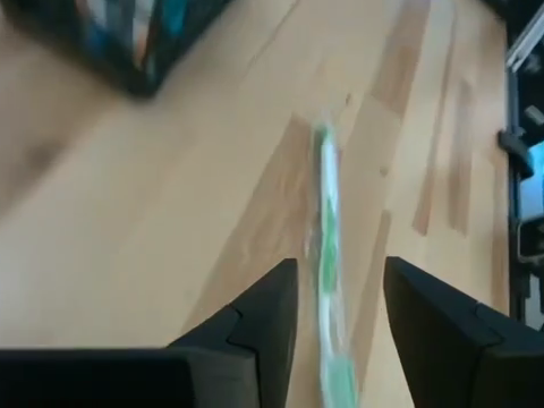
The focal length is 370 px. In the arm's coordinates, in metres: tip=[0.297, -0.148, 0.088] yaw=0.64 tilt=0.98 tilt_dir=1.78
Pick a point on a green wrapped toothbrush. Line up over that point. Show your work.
Green wrapped toothbrush: pixel (326, 228)
Spot straight below the gripper: (228, 327)
Error right in the image ≈ 0.057 m
Error up in the image ≈ 0.068 m
Image right, in the arm's axes = (cos(yaw), sin(yaw)) = (cos(0.64), sin(0.64)) = (0.802, 0.597)
Image up, in the arm's axes = (-sin(yaw), cos(yaw)) = (-0.597, 0.802)
Move = error right × image right + error up × image up = 0.057 × (0.802, 0.597) + 0.068 × (-0.597, 0.802) = (0.005, 0.089) m
Goal = tip + move = (0.297, -0.148) + (0.005, 0.089) = (0.302, -0.059) m
Length of the move = √(0.005² + 0.089²) = 0.089 m
Lined up already (within 0.02 m)? 0.089 ≥ 0.02, so no
